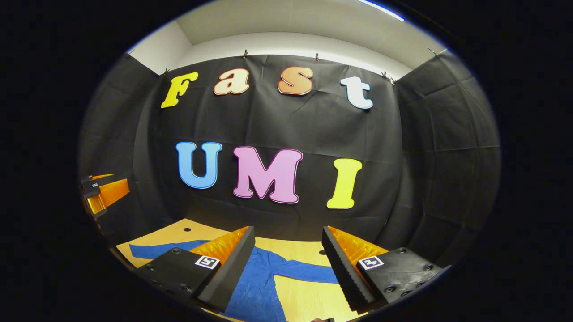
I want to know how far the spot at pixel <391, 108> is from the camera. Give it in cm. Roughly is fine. roughly 76 cm
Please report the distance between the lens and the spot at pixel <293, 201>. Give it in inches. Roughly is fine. roughly 29 in
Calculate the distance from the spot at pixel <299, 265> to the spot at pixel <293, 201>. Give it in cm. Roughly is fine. roughly 39 cm
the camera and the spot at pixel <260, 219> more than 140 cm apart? no
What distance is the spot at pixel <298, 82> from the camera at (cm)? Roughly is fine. roughly 74 cm
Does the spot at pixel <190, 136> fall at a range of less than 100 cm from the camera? yes
